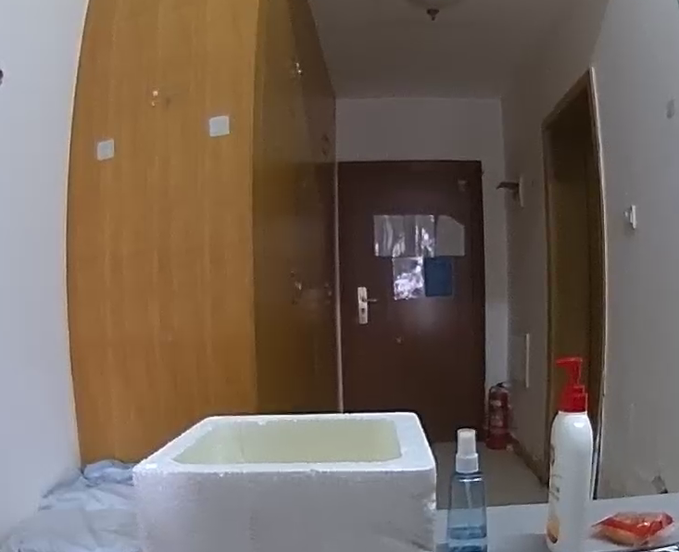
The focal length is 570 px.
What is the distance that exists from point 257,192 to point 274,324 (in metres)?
0.45

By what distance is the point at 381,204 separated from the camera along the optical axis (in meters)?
4.11

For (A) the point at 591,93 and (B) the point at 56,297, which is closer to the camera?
(B) the point at 56,297

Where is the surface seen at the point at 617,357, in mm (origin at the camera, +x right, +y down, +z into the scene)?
(1078, 282, 2018)

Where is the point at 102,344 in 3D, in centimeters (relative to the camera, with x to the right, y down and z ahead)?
(-70.5, 17.3, 158.6)

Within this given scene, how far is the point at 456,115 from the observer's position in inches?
162.27

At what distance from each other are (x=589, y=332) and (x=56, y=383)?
2447 mm

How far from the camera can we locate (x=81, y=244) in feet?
5.27

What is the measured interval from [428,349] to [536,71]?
6.755ft

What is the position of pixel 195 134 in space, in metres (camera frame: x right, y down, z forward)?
(-0.413, -0.422, 1.592)

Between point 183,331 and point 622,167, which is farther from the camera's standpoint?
point 622,167

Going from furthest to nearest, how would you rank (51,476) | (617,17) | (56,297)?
1. (617,17)
2. (56,297)
3. (51,476)

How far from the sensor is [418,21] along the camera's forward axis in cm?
296.0

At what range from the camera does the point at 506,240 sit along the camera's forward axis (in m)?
4.00

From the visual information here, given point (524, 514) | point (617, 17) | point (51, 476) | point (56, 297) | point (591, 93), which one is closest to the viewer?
point (524, 514)

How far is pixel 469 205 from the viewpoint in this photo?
13.314ft

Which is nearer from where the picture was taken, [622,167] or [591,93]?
[622,167]

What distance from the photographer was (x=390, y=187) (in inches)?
162.03

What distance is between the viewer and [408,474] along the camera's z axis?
0.29 m

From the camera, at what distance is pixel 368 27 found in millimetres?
3052

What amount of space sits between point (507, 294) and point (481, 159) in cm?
101.4

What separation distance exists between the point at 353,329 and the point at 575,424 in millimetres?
3589

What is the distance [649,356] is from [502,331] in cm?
226.4
